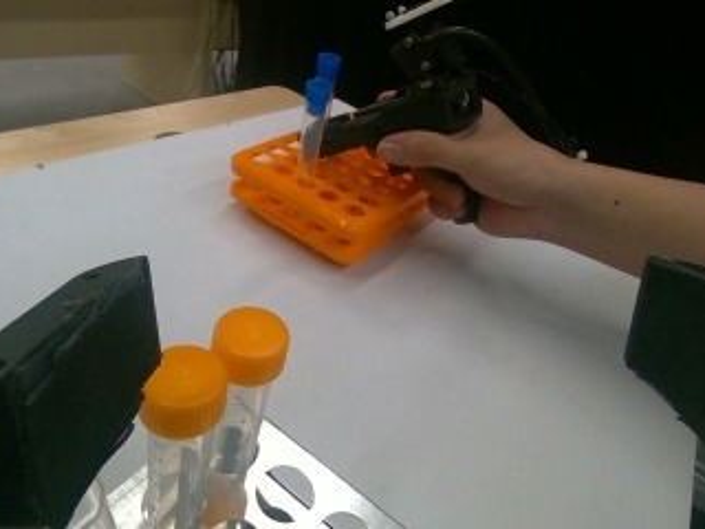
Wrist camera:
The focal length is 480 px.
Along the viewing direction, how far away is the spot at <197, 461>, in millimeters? 121mm
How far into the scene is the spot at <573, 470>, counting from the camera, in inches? 10.8in
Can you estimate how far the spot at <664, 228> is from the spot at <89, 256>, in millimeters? 375mm
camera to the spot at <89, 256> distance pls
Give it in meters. 0.310m
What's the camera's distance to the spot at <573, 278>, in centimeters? 44.0cm
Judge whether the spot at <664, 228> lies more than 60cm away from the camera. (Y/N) N
